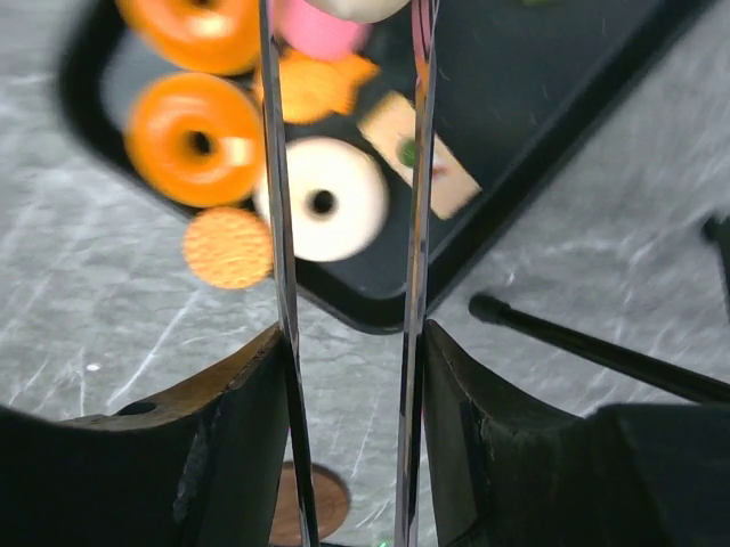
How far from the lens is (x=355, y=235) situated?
251 mm

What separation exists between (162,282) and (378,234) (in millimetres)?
141

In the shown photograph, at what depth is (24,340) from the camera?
0.29 meters

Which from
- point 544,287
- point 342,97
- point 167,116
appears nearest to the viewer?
point 167,116

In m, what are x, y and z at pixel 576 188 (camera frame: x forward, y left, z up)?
(0.284, -0.129, 0.053)

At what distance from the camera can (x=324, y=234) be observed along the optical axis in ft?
0.82

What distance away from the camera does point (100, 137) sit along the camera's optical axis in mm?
236

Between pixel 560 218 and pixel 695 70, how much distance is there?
11.2cm

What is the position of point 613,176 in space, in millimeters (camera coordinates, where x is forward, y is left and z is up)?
(282, -152, 61)

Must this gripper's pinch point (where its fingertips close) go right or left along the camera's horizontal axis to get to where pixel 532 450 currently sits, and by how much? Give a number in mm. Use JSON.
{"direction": "right", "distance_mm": 21}

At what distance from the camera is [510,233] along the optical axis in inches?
11.48

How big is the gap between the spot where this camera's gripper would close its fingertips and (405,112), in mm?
126

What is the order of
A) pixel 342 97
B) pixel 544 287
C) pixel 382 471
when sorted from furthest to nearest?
pixel 382 471, pixel 544 287, pixel 342 97

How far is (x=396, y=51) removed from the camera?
0.798 feet

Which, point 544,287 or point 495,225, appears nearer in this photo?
point 495,225

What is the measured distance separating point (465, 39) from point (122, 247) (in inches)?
9.28

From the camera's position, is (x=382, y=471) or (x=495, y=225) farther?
(x=382, y=471)

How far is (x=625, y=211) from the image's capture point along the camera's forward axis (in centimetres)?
29.3

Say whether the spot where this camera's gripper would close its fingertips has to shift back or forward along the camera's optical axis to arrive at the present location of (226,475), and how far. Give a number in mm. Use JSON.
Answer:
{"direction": "back", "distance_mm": 69}

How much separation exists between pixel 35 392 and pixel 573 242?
0.38m

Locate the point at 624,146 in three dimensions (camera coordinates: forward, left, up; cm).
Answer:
(27.5, -15.5, 7.8)

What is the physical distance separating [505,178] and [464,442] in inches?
9.07

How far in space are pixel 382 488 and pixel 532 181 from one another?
0.27 metres

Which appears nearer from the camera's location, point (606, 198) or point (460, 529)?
point (460, 529)

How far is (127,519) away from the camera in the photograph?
5.5 centimetres

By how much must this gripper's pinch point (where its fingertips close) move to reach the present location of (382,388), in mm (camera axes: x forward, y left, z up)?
(182, -12, -68)

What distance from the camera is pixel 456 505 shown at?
0.08m
